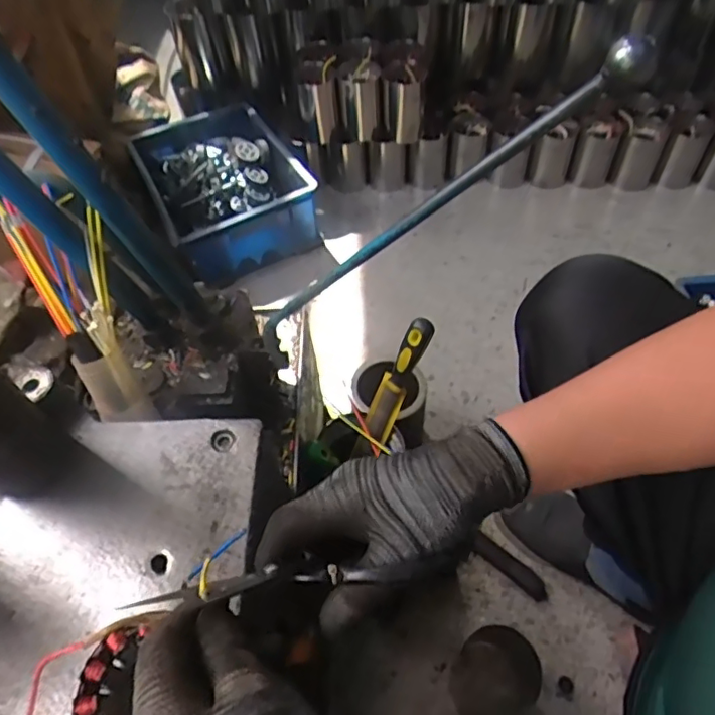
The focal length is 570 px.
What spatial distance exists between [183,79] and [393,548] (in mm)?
1281

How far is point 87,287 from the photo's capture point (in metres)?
0.52

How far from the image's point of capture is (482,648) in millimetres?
735

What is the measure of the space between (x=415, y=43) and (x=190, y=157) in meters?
0.52

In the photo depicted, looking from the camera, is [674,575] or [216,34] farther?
[216,34]

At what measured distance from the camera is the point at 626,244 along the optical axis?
3.778 ft

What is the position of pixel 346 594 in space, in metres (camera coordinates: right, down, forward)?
(-0.006, 0.136, 0.329)

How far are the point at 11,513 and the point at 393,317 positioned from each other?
0.75 m

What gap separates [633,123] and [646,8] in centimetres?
31.9

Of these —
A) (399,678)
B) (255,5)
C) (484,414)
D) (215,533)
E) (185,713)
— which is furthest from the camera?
(255,5)

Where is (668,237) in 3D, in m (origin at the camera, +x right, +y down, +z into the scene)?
(0.631, -0.244, 1.165)

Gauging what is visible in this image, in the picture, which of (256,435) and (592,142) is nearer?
(256,435)

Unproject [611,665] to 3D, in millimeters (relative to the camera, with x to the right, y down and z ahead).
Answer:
(322, 390, 727)

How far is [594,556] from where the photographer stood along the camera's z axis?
0.73 m

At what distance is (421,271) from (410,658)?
0.68 m

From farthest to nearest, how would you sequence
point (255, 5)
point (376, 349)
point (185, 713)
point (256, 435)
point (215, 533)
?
point (255, 5) > point (376, 349) > point (256, 435) > point (215, 533) > point (185, 713)

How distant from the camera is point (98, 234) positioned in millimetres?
508

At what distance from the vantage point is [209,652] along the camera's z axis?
29.7cm

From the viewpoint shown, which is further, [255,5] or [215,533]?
[255,5]

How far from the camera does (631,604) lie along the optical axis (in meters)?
0.73

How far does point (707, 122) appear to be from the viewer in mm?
1151

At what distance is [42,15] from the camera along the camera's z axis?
0.83 meters
